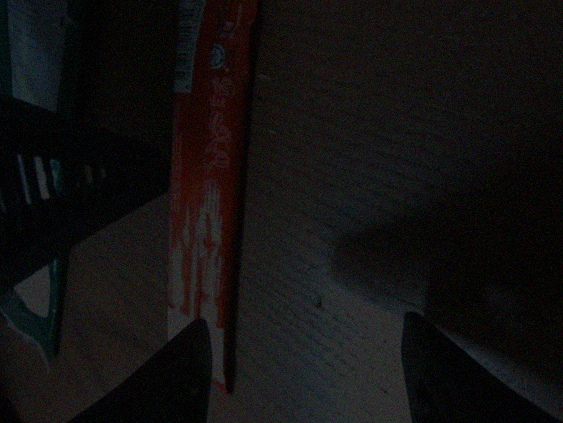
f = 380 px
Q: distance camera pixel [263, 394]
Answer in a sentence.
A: Its depth is about 5.7 inches.
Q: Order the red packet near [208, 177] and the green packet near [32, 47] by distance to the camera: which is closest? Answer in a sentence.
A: The nearer one is the red packet.
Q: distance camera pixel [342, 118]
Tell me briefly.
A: Roughly 4.3 inches from the viewpoint.
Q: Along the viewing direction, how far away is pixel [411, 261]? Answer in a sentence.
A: It's about 4.0 inches away.
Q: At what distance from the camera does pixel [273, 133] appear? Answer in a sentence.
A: The camera is 4.9 inches from pixel [273, 133].
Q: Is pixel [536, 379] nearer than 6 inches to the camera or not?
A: yep
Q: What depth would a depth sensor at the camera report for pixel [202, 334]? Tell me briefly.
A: Somewhere near 3.8 inches.
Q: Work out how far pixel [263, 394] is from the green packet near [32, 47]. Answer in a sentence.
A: It's about 7.3 inches.
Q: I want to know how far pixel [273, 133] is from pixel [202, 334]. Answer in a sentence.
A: The distance is about 2.6 inches.
